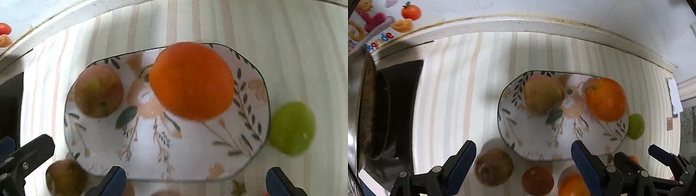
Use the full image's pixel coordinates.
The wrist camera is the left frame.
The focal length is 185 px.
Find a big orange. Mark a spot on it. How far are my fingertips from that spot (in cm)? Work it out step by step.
Where the fingertips would meet: at (196, 169), depth ≈ 12.9 cm
Big orange: at (192, 81), depth ≈ 14.7 cm
Forward = object depth − fingertip depth = 14.7 − 12.9 = 1.8 cm
Right of the fingertips ≈ -0.3 cm
Down from the fingertips ≈ -6.6 cm
Total distance = √(forward² + right² + down²) = √(1.8² + (-0.3)² + (-6.6)²) = 6.8 cm
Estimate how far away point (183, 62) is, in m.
0.148
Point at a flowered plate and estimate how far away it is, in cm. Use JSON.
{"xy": [191, 147], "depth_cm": 21.3}
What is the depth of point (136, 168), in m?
0.209
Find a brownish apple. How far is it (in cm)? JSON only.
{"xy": [98, 91], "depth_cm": 17.8}
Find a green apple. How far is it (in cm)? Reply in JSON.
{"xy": [292, 128], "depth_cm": 16.7}
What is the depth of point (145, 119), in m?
0.225
